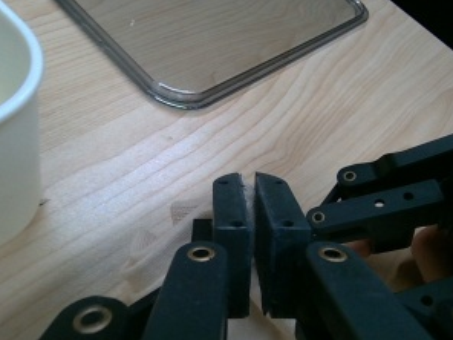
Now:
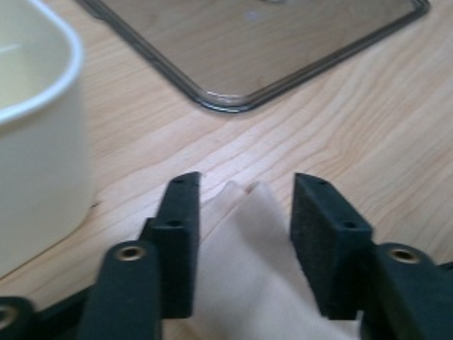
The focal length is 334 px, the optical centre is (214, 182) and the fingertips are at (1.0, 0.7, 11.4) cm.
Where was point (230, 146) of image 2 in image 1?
[182, 143]
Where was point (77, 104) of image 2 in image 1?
[34, 115]
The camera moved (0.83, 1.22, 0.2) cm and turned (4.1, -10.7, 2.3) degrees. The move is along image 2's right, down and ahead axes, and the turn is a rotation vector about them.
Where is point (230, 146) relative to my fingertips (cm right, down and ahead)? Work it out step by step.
In image 1: (182, 143)
Lens distortion: small
Without the rotation = (182, 143) rotated by (-4.1, 10.7, -2.3) degrees = (244, 167)
Shift in y = 167 - 146 = 21 px
Pixels from centre = 167 - 182 = -15 px
Depth = (focal length * move down - pixels from centre * move ahead) / shift = (334 * 1.22 - (-15) * 0.2) / 21 = (407.48 - (-3)) / 21 = 410.48 / 21 = 19.5 cm
Right of the camera = (x - centre x) * depth / focal length = (230 - 214) * 19.5 / 334 = 0.9 cm
Down from the camera = (y - centre y) * depth / focal length = (146 - 182) * 19.5 / 334 = -2.1 cm
Offset = (right, down, depth) - fingertips = (0.9, -2.1, 19.5) - (1.0, 0.7, 11.4) = (-0.1, -2.8, 8.1) cm
Between the fingers? no
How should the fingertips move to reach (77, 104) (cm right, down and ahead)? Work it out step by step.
In image 1: (34, 115)
Lens distortion: small
Without the rotation = (34, 115) rotated by (-4.1, 10.7, -2.3) degrees = (108, 149)
Shift in y = 149 - 104 = 45 px
Pixels from centre = 149 - 182 = -33 px
Depth = (focal length * move down - pixels from centre * move ahead) / shift = (334 * 1.22 - (-33) * 0.2) / 45 = (407.48 - (-6.6)) / 45 = 414.08 / 45 = 9.2 cm
Right of the camera = (x - centre x) * depth / focal length = (77 - 214) * 9.2 / 334 = -3.8 cm
Down from the camera = (y - centre y) * depth / focal length = (104 - 182) * 9.2 / 334 = -2.1 cm
Offset = (right, down, depth) - fingertips = (-3.8, -2.1, 9.2) - (1.0, 0.7, 11.4) = (-4.8, -2.8, -2.2) cm
Between the fingers? no
